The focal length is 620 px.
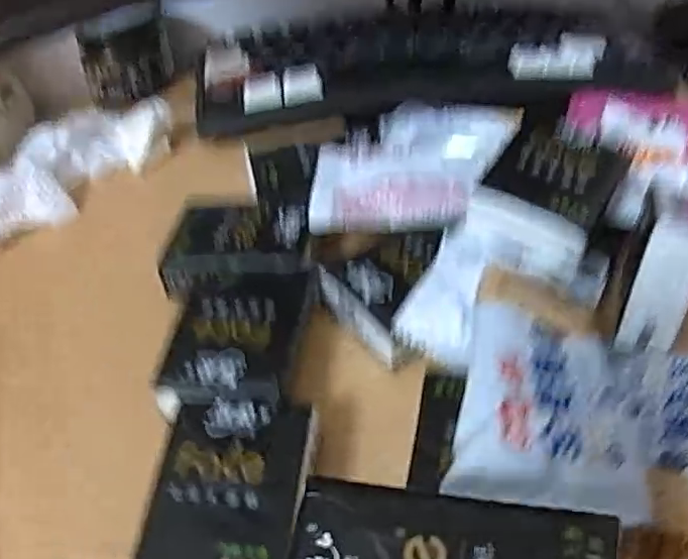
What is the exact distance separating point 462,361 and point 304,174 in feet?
0.409

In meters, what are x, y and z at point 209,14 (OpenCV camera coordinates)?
(-0.108, -0.211, 0.448)

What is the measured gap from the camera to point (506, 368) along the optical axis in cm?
15.5

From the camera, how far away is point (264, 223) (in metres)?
0.261

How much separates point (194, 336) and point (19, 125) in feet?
1.002

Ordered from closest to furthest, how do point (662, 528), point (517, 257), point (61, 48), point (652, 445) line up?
point (662, 528) → point (652, 445) → point (517, 257) → point (61, 48)

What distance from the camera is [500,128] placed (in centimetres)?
29.9

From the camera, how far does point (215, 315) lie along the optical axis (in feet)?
0.726

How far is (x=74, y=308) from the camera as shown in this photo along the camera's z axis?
26.8 centimetres

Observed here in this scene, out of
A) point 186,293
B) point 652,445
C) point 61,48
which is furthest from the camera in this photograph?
point 61,48

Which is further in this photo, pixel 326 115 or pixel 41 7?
pixel 326 115

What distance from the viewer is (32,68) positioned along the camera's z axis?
0.423 m

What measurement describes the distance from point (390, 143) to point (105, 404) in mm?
171

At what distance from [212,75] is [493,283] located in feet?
0.859

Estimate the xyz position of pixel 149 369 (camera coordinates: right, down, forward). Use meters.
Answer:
(-0.077, 0.032, 0.235)

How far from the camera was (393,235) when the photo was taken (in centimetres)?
24.5

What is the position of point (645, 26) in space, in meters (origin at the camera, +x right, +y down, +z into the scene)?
(0.246, -0.238, 0.470)

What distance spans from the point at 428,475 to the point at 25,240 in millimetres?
264

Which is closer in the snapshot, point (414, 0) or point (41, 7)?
point (41, 7)

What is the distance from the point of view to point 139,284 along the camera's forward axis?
273 millimetres

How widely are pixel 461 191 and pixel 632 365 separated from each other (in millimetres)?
109

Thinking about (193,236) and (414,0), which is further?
(414,0)

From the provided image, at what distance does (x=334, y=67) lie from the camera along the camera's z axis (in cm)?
36.4
